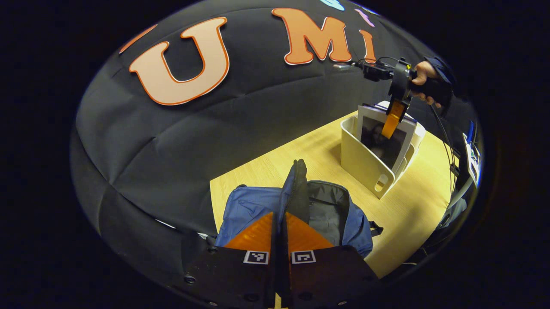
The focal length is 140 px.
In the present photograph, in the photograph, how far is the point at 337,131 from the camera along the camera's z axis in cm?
63.4

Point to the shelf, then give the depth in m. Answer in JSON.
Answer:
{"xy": [365, 162], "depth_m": 0.336}

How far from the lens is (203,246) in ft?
1.771

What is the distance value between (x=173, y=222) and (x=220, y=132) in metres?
0.573

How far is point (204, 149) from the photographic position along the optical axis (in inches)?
19.60

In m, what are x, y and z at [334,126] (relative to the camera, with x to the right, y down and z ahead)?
(0.335, -0.197, 0.666)

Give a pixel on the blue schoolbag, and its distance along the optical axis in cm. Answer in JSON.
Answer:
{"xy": [249, 205], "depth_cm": 34.7}

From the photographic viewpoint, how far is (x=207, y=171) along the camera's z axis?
0.586 meters

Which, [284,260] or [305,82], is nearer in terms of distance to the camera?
[284,260]

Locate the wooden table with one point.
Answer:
[408, 210]

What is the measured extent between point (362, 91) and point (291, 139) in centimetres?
56.7

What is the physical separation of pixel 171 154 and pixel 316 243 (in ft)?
1.853

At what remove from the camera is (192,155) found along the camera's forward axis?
0.491 meters

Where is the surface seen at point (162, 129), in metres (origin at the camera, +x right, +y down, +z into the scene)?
(-0.388, -0.115, 0.359)

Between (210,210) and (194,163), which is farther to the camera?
(210,210)

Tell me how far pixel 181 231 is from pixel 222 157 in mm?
512

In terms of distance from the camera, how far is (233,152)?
0.576 m

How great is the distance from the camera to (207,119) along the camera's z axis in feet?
1.380

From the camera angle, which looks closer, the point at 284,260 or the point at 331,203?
the point at 284,260

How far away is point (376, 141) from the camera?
0.985ft
